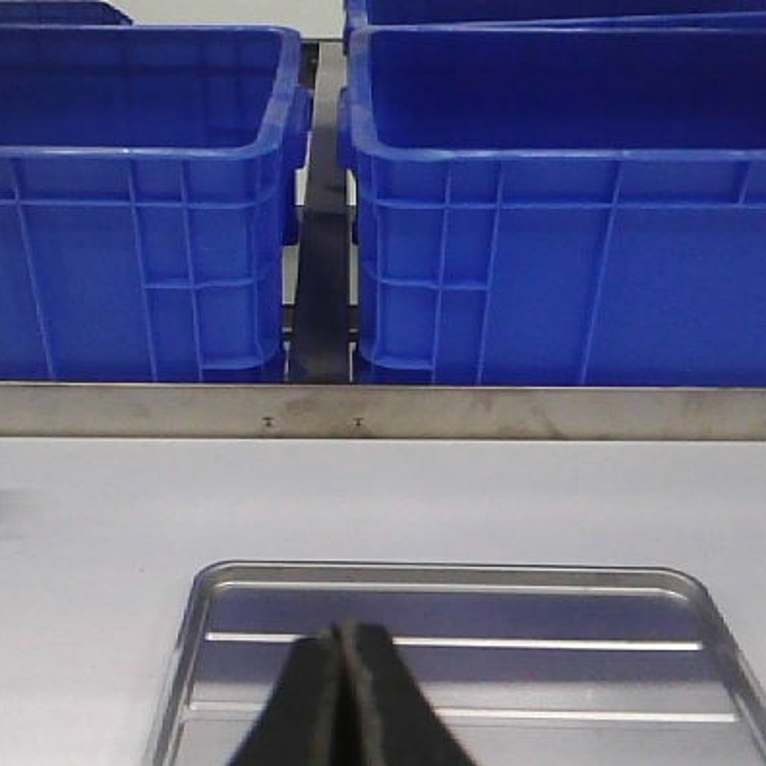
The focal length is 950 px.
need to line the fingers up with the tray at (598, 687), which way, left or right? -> Confirmed: right.
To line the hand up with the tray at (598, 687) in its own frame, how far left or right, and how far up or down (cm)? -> It's 10.7 centimeters to the right and 16.1 centimeters down.
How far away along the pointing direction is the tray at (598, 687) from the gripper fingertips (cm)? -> 23.5 centimeters or so.
